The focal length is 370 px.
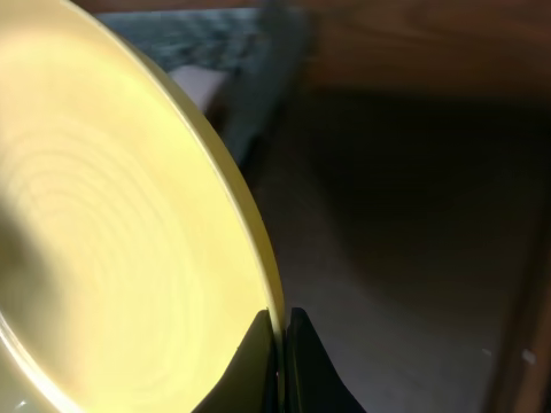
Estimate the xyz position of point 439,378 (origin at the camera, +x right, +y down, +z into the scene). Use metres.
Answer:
(0.130, 0.136, 0.294)

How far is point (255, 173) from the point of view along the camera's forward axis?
44.1 centimetres

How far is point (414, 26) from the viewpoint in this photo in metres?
0.409

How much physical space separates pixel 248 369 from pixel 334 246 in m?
0.309

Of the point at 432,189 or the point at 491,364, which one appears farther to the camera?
the point at 432,189

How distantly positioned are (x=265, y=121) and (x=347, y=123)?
98mm

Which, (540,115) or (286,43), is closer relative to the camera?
(540,115)

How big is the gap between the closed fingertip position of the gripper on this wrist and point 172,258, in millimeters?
50

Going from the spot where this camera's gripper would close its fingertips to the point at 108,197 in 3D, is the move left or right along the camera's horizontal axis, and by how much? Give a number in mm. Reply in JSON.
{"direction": "left", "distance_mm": 59}

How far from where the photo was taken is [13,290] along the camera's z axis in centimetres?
16.5

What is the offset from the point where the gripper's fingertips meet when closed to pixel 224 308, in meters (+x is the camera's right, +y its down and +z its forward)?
(-0.016, -0.002, 0.023)

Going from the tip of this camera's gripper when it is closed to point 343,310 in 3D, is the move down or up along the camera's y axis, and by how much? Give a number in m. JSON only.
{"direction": "down", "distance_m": 0.062}

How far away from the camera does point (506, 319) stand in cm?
28.5

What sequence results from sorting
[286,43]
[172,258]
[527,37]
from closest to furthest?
[172,258] < [527,37] < [286,43]

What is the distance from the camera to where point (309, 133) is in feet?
1.398

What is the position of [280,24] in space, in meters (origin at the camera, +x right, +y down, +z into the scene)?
(0.006, -0.209, 0.425)

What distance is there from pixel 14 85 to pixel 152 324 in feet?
0.320

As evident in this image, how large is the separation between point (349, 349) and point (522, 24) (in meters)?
0.350

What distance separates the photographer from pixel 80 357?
0.157 meters

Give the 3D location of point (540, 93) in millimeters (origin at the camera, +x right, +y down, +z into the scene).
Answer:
(235, -100, 326)

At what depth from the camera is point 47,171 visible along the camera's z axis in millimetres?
139

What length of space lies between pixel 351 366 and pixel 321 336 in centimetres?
3.7

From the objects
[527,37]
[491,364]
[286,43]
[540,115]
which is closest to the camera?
[491,364]

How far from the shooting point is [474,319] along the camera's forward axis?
296 mm

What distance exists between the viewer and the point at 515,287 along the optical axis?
28.9 cm

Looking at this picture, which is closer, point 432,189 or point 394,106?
point 432,189

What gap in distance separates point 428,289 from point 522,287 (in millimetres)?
69
